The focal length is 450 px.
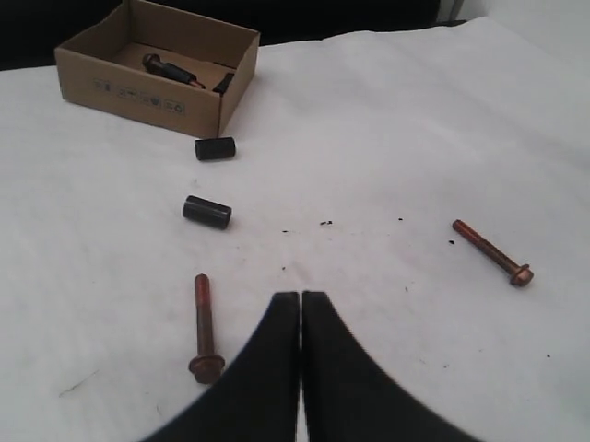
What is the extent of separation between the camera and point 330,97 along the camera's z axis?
50.8 centimetres

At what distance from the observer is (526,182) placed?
0.452 m

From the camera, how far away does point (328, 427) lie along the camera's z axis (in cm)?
6.3

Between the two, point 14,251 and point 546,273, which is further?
point 546,273

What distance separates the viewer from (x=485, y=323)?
1.040ft

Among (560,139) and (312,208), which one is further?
(560,139)

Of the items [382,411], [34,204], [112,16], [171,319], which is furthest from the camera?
[112,16]

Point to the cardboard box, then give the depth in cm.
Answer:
(137,96), 39.3 cm

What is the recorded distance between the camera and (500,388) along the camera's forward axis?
283 mm

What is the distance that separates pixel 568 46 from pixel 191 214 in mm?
646

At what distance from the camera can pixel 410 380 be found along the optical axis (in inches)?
10.86

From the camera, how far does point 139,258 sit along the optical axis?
305 mm

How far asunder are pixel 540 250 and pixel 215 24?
379mm

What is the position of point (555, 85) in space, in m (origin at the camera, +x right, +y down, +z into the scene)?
(0.360, -0.161, 0.636)

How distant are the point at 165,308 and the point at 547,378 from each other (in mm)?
246

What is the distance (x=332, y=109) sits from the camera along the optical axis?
489mm

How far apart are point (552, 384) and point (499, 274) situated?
0.086 metres

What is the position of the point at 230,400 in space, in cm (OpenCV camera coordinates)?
(-1.0, 3.1, 7.0)
